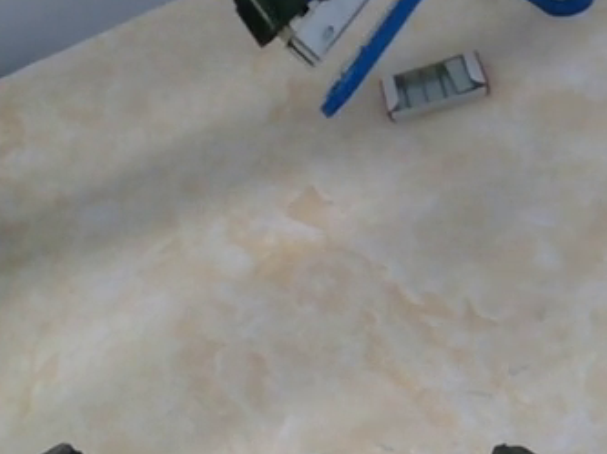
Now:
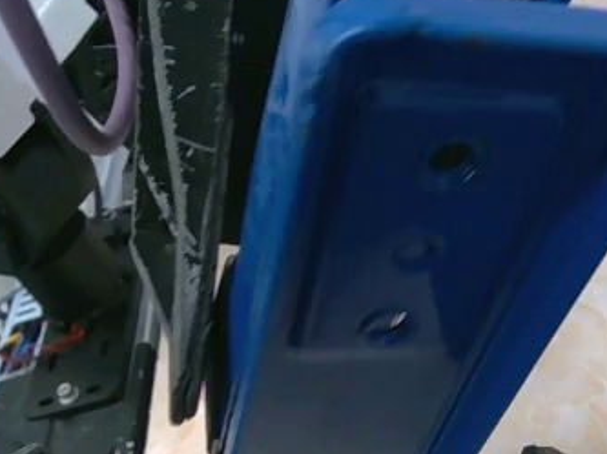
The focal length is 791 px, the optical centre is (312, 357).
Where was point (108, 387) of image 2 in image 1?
out of view
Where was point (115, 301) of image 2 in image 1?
out of view
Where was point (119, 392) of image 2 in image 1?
out of view
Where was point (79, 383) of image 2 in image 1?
out of view
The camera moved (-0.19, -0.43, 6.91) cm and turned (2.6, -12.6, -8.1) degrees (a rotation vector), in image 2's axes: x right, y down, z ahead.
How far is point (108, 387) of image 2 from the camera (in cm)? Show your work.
Match in image 1: out of view, so can't triangulate
Depth: about 49.1 cm
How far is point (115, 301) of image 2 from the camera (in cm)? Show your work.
Match in image 1: out of view, so can't triangulate
Depth: about 54.0 cm
